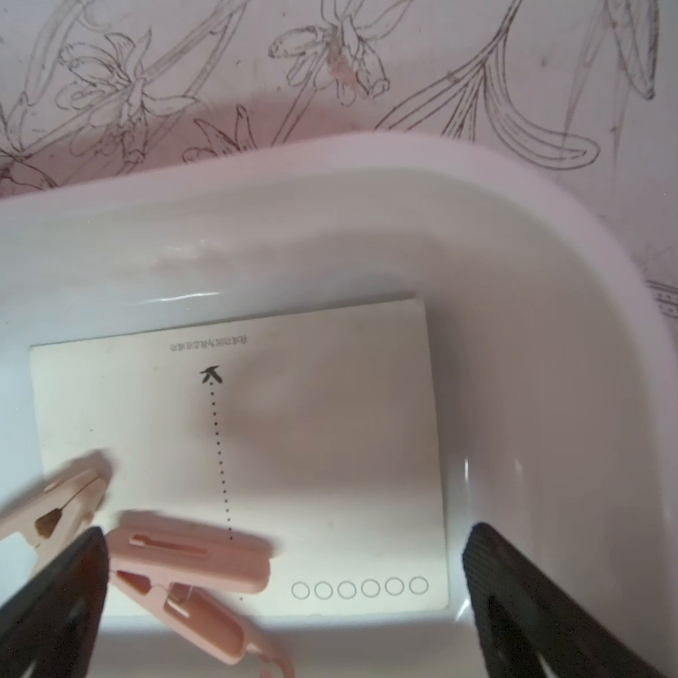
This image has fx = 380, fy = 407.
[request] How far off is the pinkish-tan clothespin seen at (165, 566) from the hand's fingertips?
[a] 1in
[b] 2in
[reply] [b] 2in
